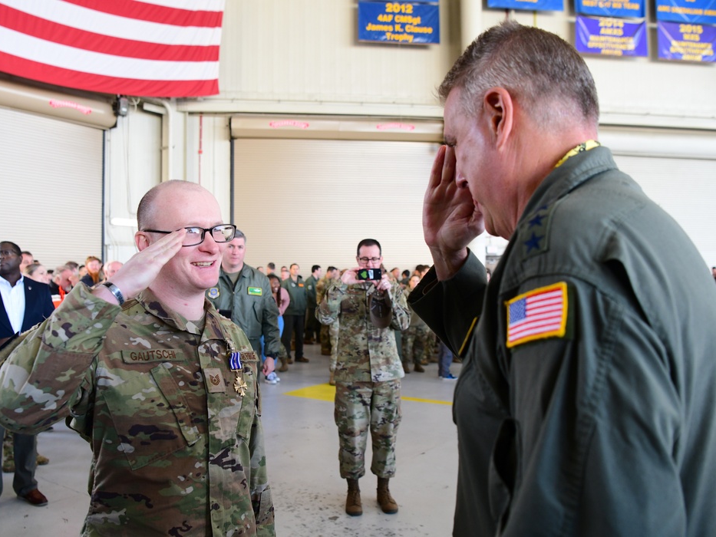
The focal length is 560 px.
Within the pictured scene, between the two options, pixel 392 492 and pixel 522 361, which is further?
pixel 392 492

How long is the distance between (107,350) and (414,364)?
937cm

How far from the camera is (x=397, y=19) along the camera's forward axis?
12.1 meters

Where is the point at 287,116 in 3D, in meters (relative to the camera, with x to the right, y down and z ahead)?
(-1.54, -3.31, 12.09)

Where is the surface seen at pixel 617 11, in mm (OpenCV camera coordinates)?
(5756, -5699, 12452)

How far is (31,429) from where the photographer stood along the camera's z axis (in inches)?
52.0

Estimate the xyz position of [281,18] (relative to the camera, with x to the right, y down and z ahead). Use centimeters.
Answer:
(-166, -541, 1204)

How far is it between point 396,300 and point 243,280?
1530mm

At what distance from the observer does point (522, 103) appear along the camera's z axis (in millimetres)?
968

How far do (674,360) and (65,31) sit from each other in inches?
435

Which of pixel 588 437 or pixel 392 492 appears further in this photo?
pixel 392 492

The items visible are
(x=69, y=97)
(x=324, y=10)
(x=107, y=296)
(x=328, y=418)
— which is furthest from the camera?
(x=324, y=10)

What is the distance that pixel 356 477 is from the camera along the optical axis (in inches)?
159

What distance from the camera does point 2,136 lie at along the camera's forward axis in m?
9.67

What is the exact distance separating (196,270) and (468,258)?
893 millimetres

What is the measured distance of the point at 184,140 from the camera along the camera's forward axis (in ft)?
38.6

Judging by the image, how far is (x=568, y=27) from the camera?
1263cm

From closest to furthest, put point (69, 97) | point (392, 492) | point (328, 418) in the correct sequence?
point (392, 492) → point (328, 418) → point (69, 97)

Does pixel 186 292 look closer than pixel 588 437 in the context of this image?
No

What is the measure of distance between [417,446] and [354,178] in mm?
8275

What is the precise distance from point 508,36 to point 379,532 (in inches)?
134

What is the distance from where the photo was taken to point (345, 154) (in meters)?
12.6

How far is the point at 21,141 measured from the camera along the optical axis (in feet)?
32.6
